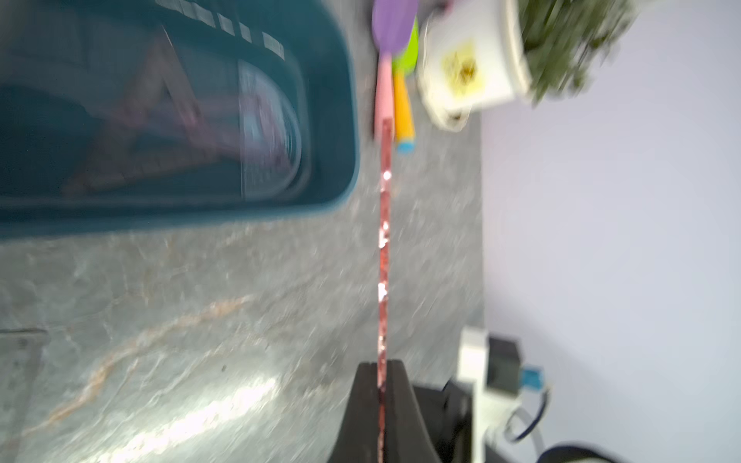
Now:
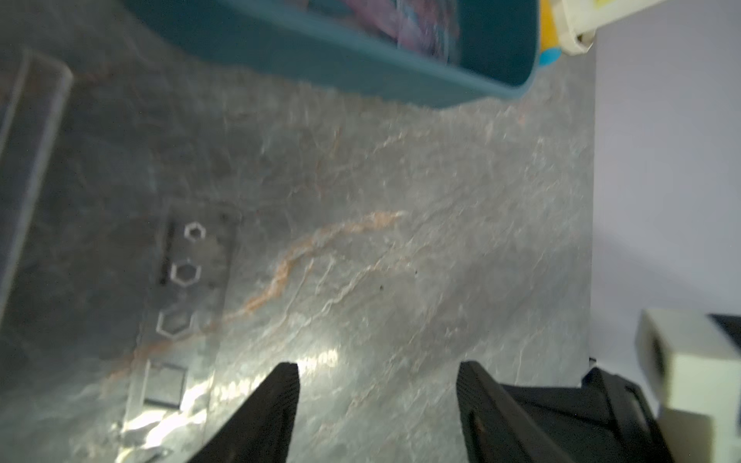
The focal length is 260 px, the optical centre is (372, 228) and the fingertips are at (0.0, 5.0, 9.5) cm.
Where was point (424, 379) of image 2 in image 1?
[278, 441]
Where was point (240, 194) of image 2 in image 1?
[46, 318]
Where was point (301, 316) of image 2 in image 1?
[122, 413]
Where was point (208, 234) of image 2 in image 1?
[6, 361]
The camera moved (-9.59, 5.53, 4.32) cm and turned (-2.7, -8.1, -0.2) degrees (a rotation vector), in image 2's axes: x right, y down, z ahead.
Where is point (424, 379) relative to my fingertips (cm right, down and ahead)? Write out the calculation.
Match in image 1: (278, 441)
Lens distortion: small
With the camera's turn undone = (278, 441) rotated by (2.7, 8.1, 0.2) degrees = (320, 413)
Shift in x = 320 - 424 = -104 px
Pixels from centre = 320 - 372 = -52 px
Depth = (focal length × move right - pixels from centre × move ahead) / shift = (260 × (-9.59) - (-52) × 4.32) / (-104) = (-2493.4 - (-224.64)) / (-104) = -2268.76 / (-104) = 21.8 cm
Right of the camera ≈ 4.4 cm
Down from the camera ≈ 11.9 cm
From the fingertips = (right, down, depth) - fingertips = (4.4, 11.9, 21.8) - (0.0, 5.0, 9.5) = (4.4, 6.9, 12.3) cm
If I closed now, would that point be between the fingertips? no
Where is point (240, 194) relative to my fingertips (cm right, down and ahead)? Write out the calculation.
Match in image 1: (46, 318)
Lens distortion: small
With the camera's turn undone = (46, 318) rotated by (2.7, 8.1, 0.2) degrees = (130, 292)
Shift in x = 130 - 240 = -110 px
Pixels from centre = 130 - 372 = -242 px
Depth = (focal length × move right - pixels from centre × move ahead) / shift = (260 × (-9.59) - (-242) × 4.32) / (-110) = (-2493.4 - (-1045.44)) / (-110) = -1447.96 / (-110) = 13.2 cm
Right of the camera = (x - centre x) × depth / focal length = (240 - 372) × 13.2 / 260 = -6.7 cm
Down from the camera = (y - centre y) × depth / focal length = (194 - 228) × 13.2 / 260 = -1.7 cm
From the fingertips = (right, down, depth) - fingertips = (-6.7, -1.7, 13.2) - (0.0, 5.0, 9.5) = (-6.7, -6.7, 3.7) cm
If I closed now, would that point be between the fingertips? no
